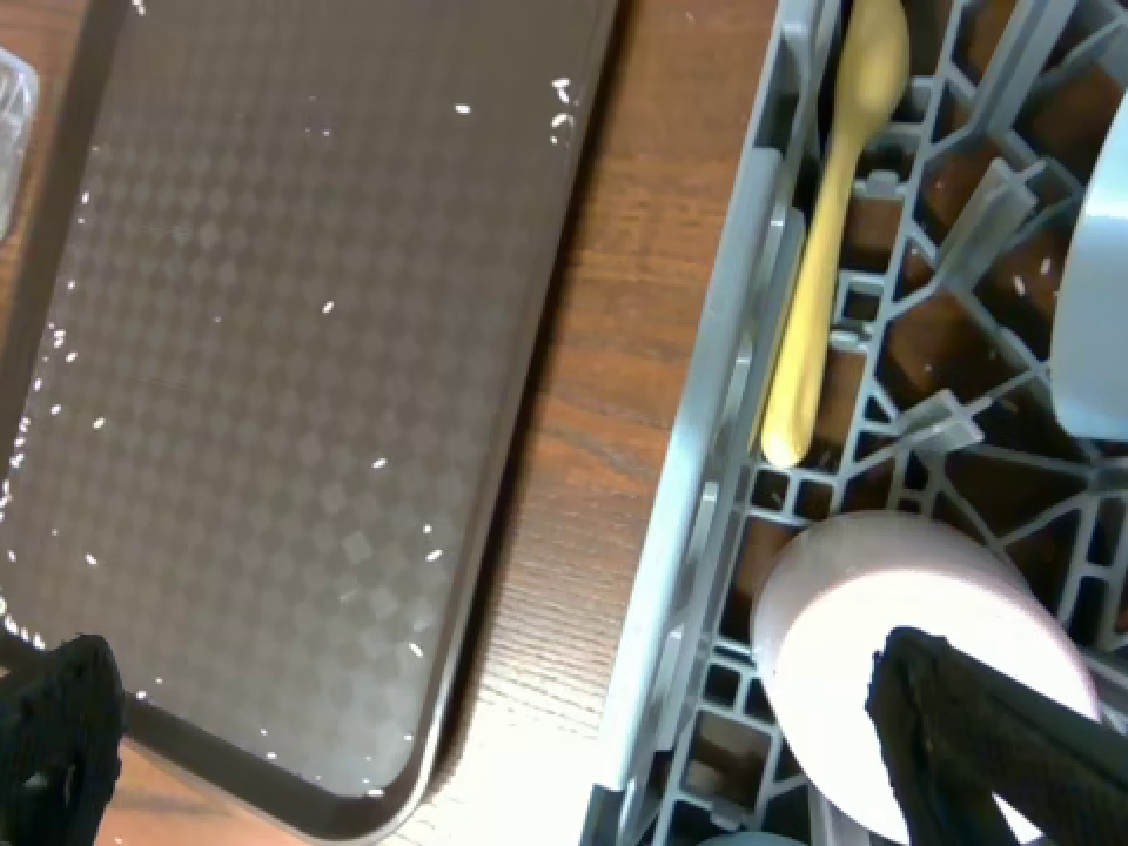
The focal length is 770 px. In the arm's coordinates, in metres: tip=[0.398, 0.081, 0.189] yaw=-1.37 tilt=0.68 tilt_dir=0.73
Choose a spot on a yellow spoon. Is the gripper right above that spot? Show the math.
Yellow spoon: pixel (873, 62)
Spot straight below the gripper: (634, 620)
Error right in the image ~ 0.065 m
Error up in the image ~ 0.161 m
Image right, in the arm's axes = (cos(yaw), sin(yaw)) = (cos(-1.37), sin(-1.37)) = (0.199, -0.980)
Image up, in the arm's axes = (-sin(yaw), cos(yaw)) = (0.980, 0.199)
Move = error right * image right + error up * image up = 0.065 * (0.199, -0.980) + 0.161 * (0.980, 0.199) = (0.171, -0.032) m
Goal = tip + move = (0.398, 0.081) + (0.171, -0.032) = (0.569, 0.049) m
Length of the move = sqrt(0.171**2 + (-0.032)**2) = 0.174 m
Lined up (within 0.02 m)? 0.174 >= 0.02, so no
